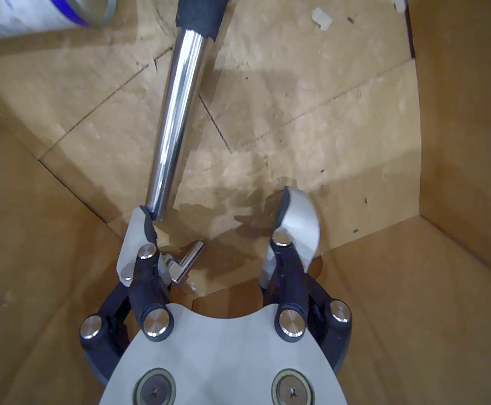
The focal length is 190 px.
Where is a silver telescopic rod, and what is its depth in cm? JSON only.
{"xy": [188, 55], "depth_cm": 7.9}
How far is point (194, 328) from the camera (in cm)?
5.8
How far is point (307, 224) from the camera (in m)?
0.096
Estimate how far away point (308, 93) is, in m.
0.100
